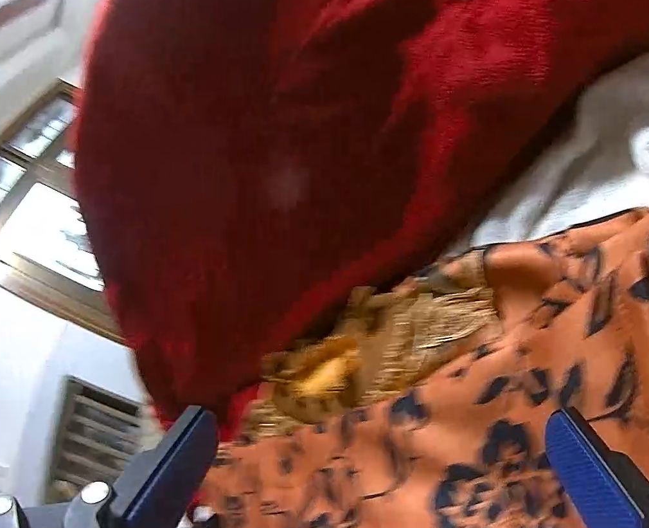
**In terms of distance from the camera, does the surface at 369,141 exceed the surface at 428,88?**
yes

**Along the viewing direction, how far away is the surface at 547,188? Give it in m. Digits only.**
0.190

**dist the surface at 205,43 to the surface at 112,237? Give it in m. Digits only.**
0.327

